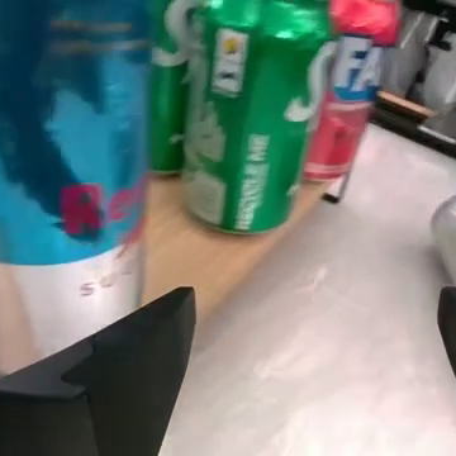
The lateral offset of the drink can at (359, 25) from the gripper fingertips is 3.5 cm right.
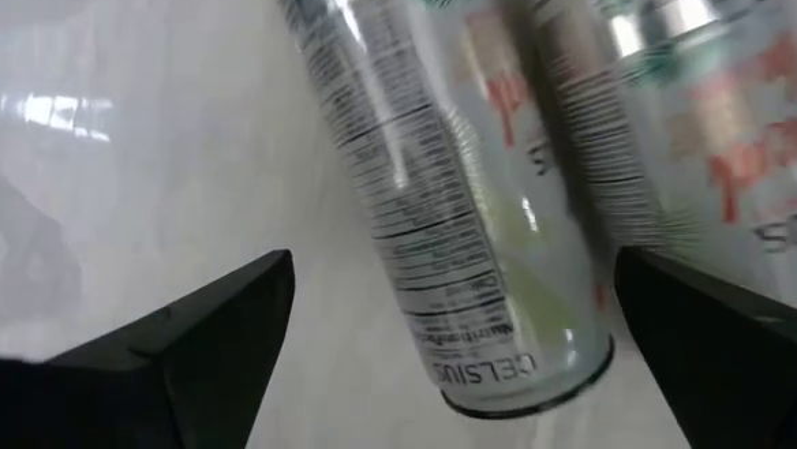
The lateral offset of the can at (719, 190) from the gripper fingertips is 5.6 cm right.
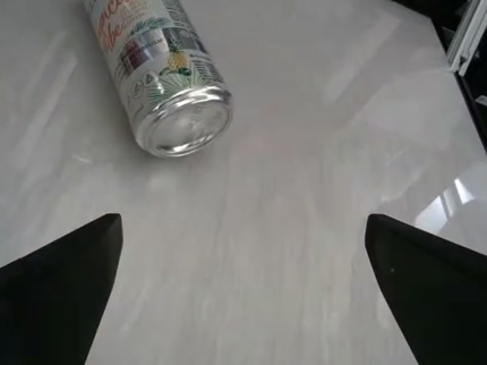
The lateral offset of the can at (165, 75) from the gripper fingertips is 3.1 cm left.
